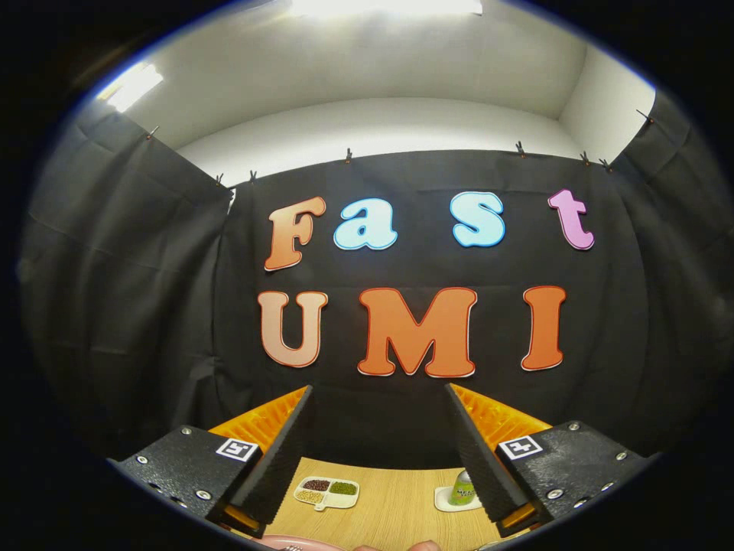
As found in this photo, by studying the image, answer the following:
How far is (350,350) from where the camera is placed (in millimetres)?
750

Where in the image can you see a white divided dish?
[327,492]

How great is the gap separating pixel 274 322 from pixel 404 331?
1.536 ft

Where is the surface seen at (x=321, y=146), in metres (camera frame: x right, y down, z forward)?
(-0.297, -0.930, 1.367)

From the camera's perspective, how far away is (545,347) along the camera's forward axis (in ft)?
1.906

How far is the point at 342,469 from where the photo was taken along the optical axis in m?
0.550

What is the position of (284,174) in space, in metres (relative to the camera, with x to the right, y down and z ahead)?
(-0.394, -0.542, 1.047)

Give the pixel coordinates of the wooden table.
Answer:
(391, 512)

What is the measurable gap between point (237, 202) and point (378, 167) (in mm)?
727

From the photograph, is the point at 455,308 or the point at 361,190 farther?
the point at 361,190

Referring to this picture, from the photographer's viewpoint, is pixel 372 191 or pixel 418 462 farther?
pixel 372 191

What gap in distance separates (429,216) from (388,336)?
0.454m

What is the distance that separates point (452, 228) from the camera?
75.1 centimetres

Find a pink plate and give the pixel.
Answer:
(295, 543)

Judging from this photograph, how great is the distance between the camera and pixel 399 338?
711mm

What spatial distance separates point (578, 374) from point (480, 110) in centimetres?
184.7

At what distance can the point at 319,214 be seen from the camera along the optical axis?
917 mm

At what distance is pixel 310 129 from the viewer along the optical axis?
1439 millimetres

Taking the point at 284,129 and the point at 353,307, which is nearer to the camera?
the point at 353,307

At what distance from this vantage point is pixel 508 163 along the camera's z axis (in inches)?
29.41

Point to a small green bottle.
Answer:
(463, 488)
